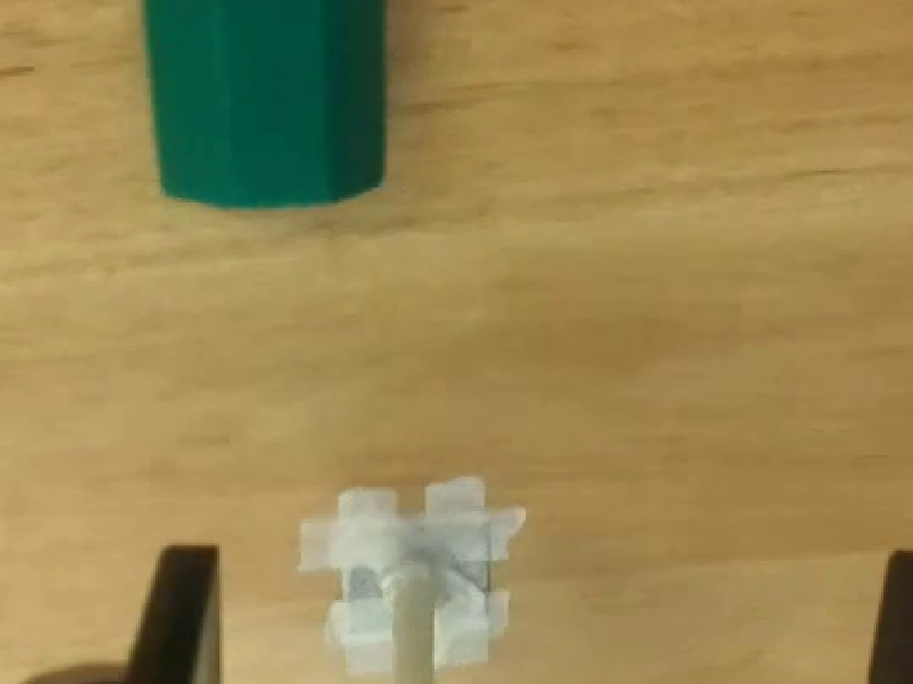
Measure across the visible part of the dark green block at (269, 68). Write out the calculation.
Actual size ~ 3.6 cm
Endpoints: (150, 68), (384, 68)
Apparent size = 384 - 150 = 234 px
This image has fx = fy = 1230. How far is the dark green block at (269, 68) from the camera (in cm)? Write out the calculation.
Depth = focal length * actual size / apparent size = 1230 * 3.6 / 234 = 18.9 cm
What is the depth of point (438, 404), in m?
0.25
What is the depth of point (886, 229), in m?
0.24
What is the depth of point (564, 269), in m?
0.24
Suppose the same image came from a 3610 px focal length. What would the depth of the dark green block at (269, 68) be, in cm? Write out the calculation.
Depth = focal length * actual size / apparent size = 3610 * 3.6 / 234 = 55.5 cm
